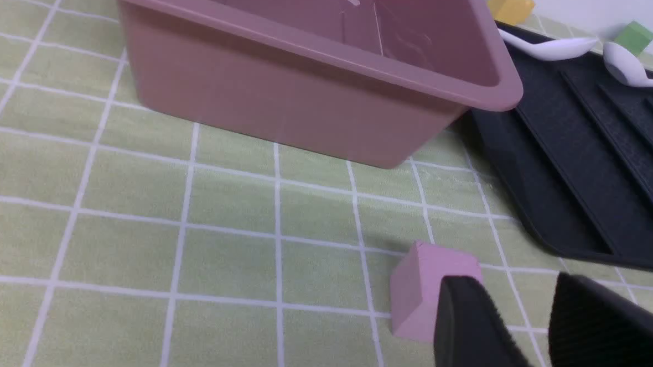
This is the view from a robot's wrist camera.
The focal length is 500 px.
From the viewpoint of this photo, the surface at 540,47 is 51 cm away.
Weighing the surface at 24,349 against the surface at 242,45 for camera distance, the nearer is the surface at 24,349.
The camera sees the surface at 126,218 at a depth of 23 cm.
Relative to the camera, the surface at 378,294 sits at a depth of 25 cm.
